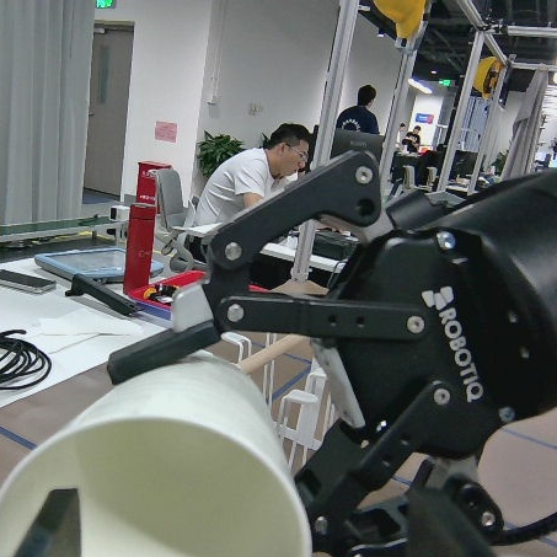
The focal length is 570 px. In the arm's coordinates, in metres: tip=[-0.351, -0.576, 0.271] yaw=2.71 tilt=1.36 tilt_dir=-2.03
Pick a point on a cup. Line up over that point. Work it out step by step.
Cup: pixel (173, 461)
Spot straight below the gripper: (250, 501)
Offset right in the image ≈ -0.023 m
Offset up in the image ≈ 0.002 m
Image right, in the arm's axes = (cos(yaw), sin(yaw)) = (cos(2.71), sin(2.71)) = (-0.908, 0.418)
Image up, in the arm's axes = (-sin(yaw), cos(yaw)) = (-0.418, -0.908)
Move = offset right × image right + offset up × image up = -0.023 × (-0.908, 0.418) + 0.002 × (-0.418, -0.908) = (0.020, -0.011) m
Target = tip + move = (-0.351, -0.576) + (0.020, -0.011) = (-0.331, -0.587) m
Length of the move = √(0.020² + (-0.011)²) = 0.023 m
Lined up already (within 0.02 m)? 0.023 ≥ 0.02, so no
